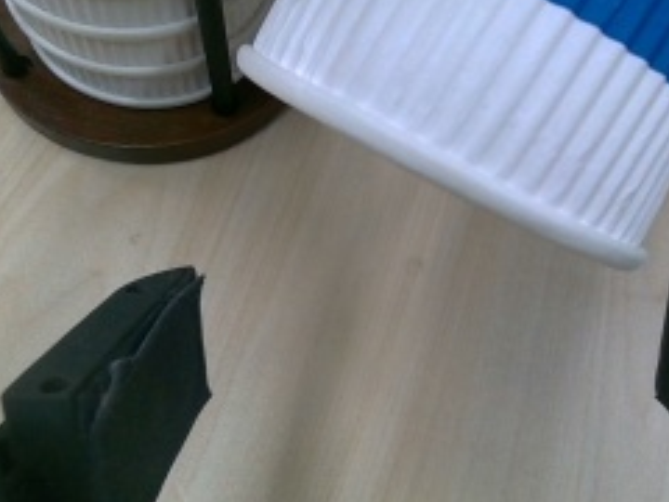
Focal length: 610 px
I'd like the distance from the camera to the spot at 20,394. -> 6.4 centimeters
Compute the depth of the spot at 441,271 in camera coordinates. -> 18.9 centimeters
The spot at 20,394 from the spot at 151,79, distance? -> 13.3 centimeters
